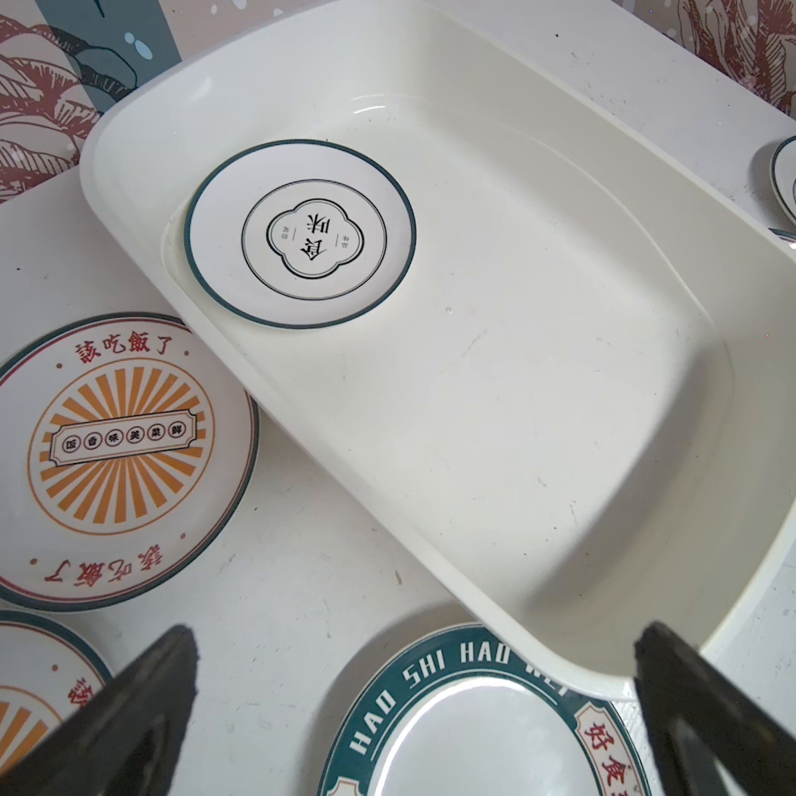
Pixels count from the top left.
1. In this image, is the plate near x=106, y=440 less than 0.4 m from the tips of the fingers? True or false?
True.
